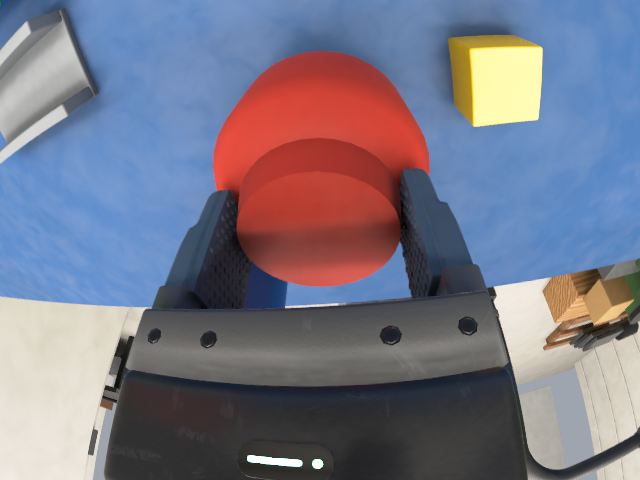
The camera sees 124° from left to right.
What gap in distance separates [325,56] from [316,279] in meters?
0.111

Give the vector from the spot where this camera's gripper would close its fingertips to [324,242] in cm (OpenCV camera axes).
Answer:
(0.2, 1.4, -1.2)

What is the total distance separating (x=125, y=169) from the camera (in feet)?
0.812

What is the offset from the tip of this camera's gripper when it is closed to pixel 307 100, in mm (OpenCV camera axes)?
(-4, -39, -29)

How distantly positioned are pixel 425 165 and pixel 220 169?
0.300 ft

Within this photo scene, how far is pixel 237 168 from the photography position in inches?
4.63

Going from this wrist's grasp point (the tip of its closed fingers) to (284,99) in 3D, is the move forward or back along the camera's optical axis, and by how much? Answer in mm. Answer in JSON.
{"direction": "back", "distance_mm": 29}

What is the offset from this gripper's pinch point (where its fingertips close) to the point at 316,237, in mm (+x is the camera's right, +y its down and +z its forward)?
(-1, 12, -14)

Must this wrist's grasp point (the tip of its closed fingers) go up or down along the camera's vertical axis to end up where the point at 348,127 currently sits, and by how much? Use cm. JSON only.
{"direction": "up", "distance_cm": 2.9}

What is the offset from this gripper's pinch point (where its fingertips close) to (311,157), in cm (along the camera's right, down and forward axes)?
(-0.3, -1.5, -3.3)

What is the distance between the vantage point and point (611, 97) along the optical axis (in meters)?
0.160

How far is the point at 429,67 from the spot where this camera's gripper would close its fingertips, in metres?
0.146

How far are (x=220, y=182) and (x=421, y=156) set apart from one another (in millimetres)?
90

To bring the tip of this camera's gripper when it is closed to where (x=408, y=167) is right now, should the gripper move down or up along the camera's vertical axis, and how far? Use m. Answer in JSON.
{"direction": "up", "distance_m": 0.018}

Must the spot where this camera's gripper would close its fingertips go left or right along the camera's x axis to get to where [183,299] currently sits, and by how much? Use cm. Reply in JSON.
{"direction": "left", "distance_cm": 4.3}

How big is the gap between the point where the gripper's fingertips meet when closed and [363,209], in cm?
3.0

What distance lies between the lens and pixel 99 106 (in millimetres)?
195

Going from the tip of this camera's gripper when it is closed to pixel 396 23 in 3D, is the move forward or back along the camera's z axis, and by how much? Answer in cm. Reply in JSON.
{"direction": "forward", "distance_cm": 2.7}

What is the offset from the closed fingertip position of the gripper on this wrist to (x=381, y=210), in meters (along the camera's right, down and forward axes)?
(0.022, 0.002, -0.025)

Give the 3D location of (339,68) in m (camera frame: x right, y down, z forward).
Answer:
(0.008, -0.074, 0.112)
